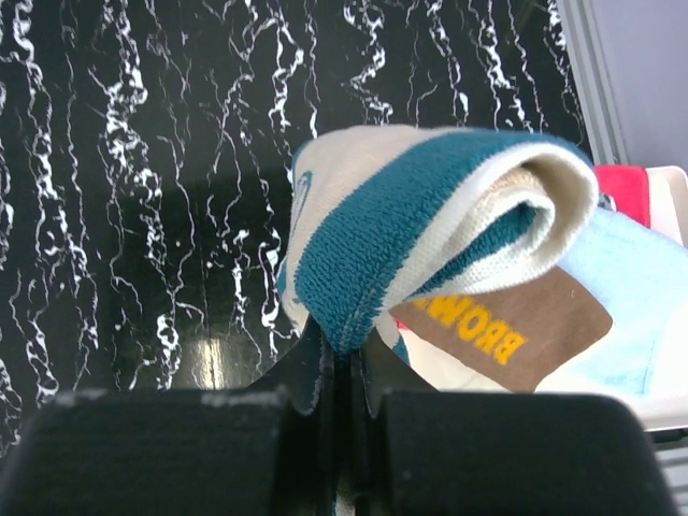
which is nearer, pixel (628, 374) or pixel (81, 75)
Pixel (628, 374)

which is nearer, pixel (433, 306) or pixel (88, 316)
Pixel (433, 306)

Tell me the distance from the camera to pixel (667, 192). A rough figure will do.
494 millimeters

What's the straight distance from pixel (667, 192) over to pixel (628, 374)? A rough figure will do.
220 millimeters

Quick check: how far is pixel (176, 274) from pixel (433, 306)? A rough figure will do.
320 millimeters

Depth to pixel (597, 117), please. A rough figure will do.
542 millimeters

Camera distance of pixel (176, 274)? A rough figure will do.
525 millimeters

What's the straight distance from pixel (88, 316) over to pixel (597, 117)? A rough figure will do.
697 millimeters

